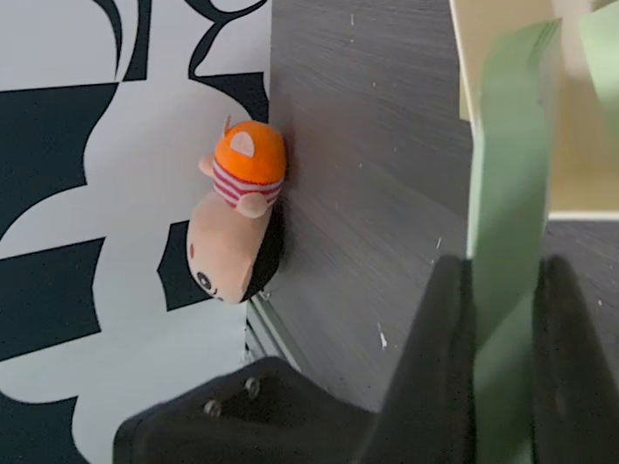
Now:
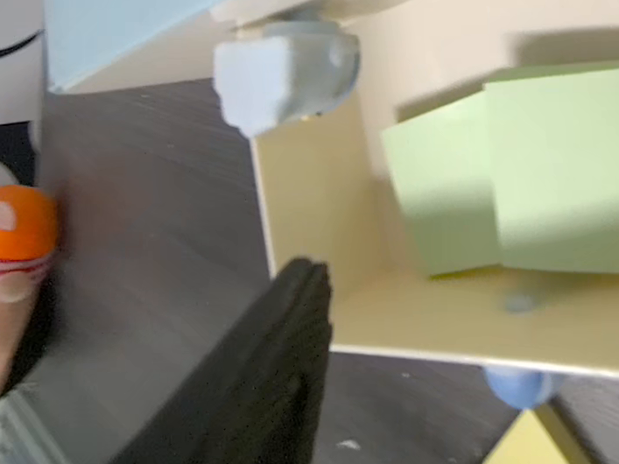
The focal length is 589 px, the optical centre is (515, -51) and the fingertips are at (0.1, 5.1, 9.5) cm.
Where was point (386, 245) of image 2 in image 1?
[584, 146]
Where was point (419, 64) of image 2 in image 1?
out of view
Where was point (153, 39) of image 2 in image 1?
out of view
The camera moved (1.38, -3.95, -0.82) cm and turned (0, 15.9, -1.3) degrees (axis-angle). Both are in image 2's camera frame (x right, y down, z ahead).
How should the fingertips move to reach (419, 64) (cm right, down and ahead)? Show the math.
Match in image 1: out of view, so can't triangulate
Depth ≈ 23.2 cm
Right of the camera ≈ -3.8 cm
Down from the camera ≈ 4.2 cm
From the fingertips = (right, down, depth) - fingertips = (-3.8, 4.2, 23.2) - (0.1, 5.1, 9.5) = (-3.9, -0.9, 13.7) cm
Between the fingers? no
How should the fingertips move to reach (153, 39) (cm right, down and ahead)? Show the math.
Match in image 1: out of view, so can't triangulate
Depth ≈ 13.4 cm
Right of the camera ≈ -8.2 cm
Down from the camera ≈ 1.9 cm
From the fingertips = (right, down, depth) - fingertips = (-8.2, 1.9, 13.4) - (0.1, 5.1, 9.5) = (-8.3, -3.2, 3.9) cm
Between the fingers? no
